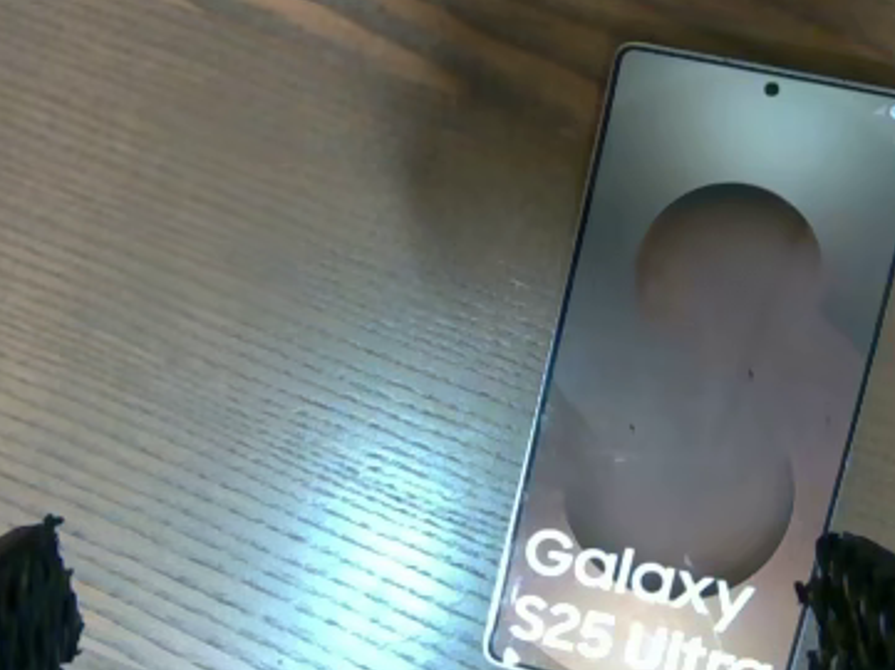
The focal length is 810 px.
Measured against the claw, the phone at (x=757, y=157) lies right.
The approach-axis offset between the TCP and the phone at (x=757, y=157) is 11.6 centimetres.
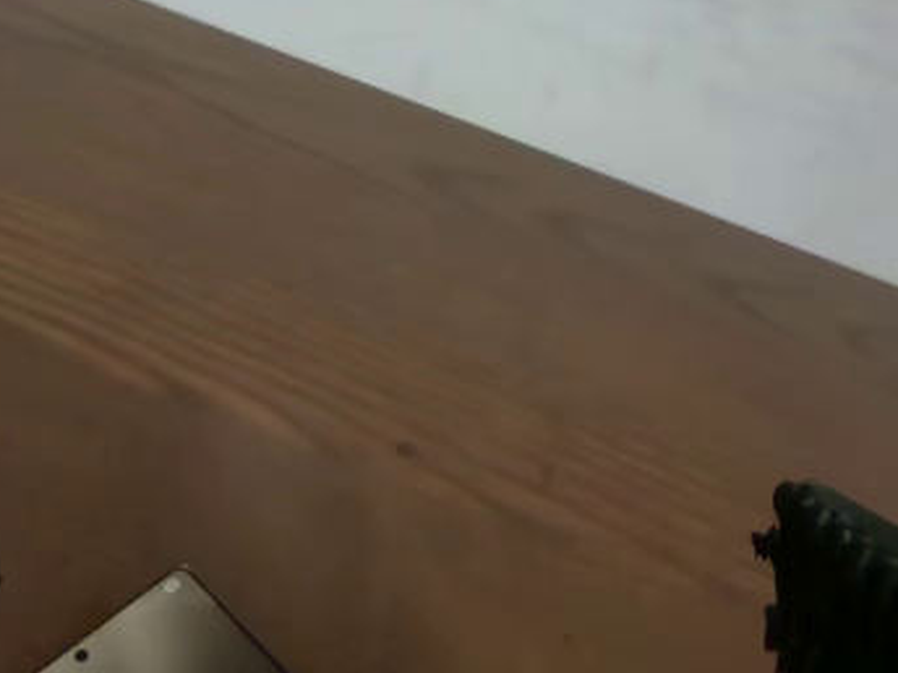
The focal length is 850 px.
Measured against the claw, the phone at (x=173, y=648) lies left.
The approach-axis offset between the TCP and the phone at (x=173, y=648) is 9.3 centimetres.
